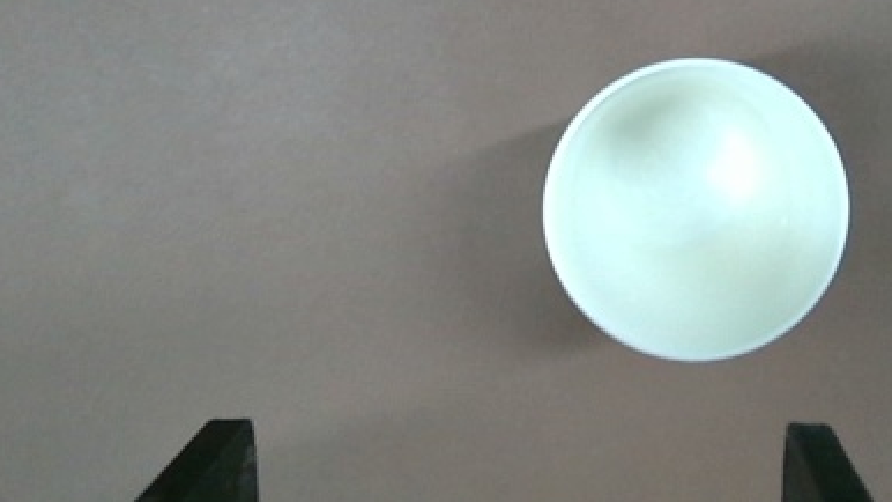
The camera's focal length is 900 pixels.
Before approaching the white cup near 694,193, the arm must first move 2.0 inches to the right and 1.1 inches up.
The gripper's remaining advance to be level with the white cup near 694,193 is 5.7 inches.
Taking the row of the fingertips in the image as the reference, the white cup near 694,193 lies above it.
